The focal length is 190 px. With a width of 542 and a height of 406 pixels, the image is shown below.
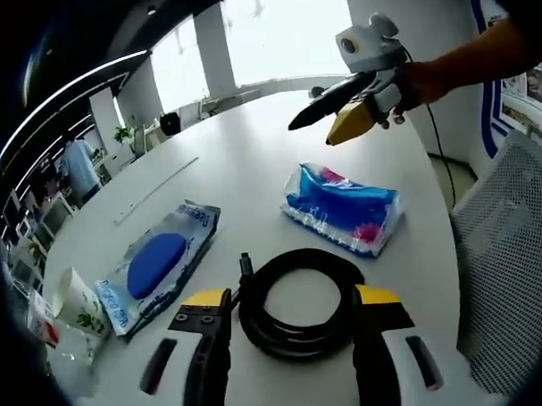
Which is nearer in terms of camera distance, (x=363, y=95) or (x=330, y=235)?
(x=363, y=95)

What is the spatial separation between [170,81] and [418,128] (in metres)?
4.30

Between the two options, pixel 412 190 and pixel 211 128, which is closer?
pixel 412 190

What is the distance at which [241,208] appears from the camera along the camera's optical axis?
0.27 metres

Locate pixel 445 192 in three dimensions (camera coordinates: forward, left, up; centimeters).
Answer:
(111.4, -149.3, 11.2)

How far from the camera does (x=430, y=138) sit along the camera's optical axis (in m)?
1.46

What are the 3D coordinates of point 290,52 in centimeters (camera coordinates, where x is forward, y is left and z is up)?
(183.2, -20.4, 192.3)

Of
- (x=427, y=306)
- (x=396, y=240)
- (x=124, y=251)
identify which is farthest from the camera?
(x=124, y=251)

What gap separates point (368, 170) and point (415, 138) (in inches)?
10.35

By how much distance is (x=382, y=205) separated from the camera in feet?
0.56

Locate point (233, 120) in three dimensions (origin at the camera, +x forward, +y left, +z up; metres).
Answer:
(0.838, 0.185, 0.398)

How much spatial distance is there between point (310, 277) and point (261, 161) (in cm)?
27.7

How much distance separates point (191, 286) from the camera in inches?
7.07

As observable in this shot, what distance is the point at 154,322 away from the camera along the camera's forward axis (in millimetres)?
146

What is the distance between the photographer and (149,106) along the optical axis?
139.81 inches

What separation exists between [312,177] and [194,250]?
0.17 m

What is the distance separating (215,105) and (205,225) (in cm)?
286.2

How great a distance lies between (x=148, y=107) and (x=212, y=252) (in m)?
5.18

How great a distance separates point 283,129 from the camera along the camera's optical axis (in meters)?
0.54

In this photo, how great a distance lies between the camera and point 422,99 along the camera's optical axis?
0.17 metres

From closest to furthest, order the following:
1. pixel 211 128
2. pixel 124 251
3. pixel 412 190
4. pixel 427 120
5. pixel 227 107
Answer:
pixel 412 190
pixel 124 251
pixel 211 128
pixel 427 120
pixel 227 107

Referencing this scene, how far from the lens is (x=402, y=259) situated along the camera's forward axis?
0.15 meters

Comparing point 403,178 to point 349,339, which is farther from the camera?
point 403,178
